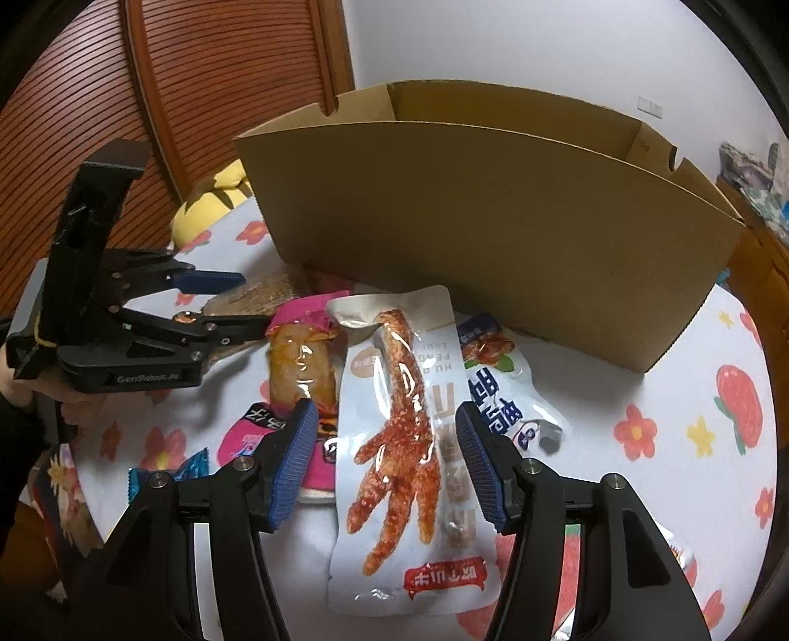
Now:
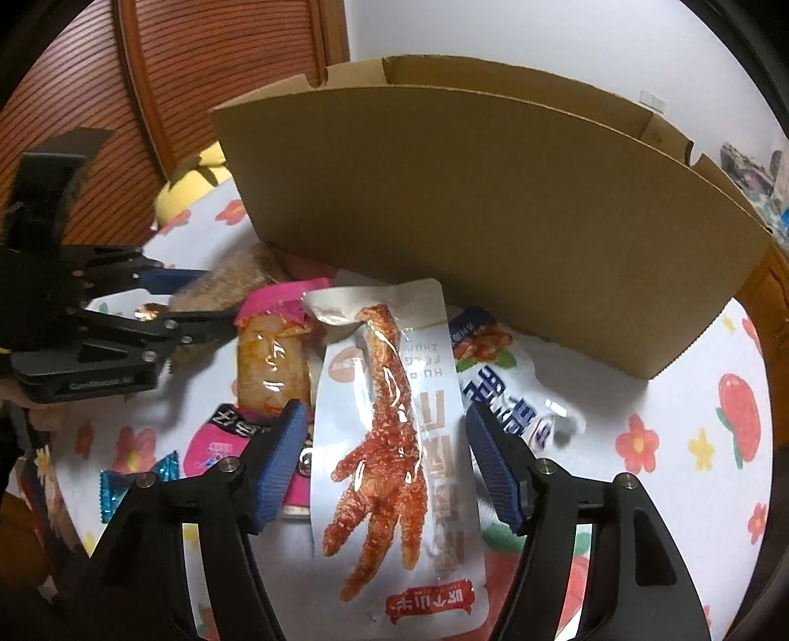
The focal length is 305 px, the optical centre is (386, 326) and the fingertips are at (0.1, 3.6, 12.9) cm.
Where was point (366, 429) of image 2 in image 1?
[385, 418]
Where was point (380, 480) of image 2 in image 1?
[398, 461]
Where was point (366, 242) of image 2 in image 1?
[382, 256]
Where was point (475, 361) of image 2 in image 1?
[477, 362]
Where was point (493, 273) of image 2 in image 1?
[496, 282]
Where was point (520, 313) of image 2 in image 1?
[523, 318]
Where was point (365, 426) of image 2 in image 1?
[384, 415]
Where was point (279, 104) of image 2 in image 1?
[297, 135]
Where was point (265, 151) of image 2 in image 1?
[287, 177]
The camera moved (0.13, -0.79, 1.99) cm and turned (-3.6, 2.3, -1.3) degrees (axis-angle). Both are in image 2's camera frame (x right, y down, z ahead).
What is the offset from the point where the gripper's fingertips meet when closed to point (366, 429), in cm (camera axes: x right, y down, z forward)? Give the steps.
Match in image 1: (385, 418)
Lens distortion: small
Corrected for the turn = (385, 418) rotated by (3.6, -2.3, 1.3) degrees = (371, 397)
Parallax in y = 397 − 429 = -32 px
Pixels from centre = 397 − 326 = 71 px
Depth = (focal length × move down − pixels from centre × move ahead) / parallax = (305 × (-0.79) − 71 × 1.99) / (-32) = (-240.95 − 141.29) / (-32) = -382.24 / (-32) = 11.9 cm
Right of the camera ≈ -0.8 cm
Down from the camera ≈ 4.2 cm
From the fingertips = (right, down, depth) − fingertips = (-0.8, 4.2, 11.9) − (0.1, 3.6, 12.9) = (-0.9, 0.6, -1.0) cm
If I closed now, would that point be between the fingertips? yes
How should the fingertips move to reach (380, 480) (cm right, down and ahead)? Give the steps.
Match in image 1: (398, 461)
Lens distortion: too large to triangulate
Depth ≈ 10.5 cm
Right of the camera ≈ -0.2 cm
Down from the camera ≈ 5.9 cm
From the fingertips = (right, down, depth) − fingertips = (-0.2, 5.9, 10.5) − (0.1, 3.6, 12.9) = (-0.3, 2.3, -2.4) cm
If I closed now, would that point be between the fingertips? maybe
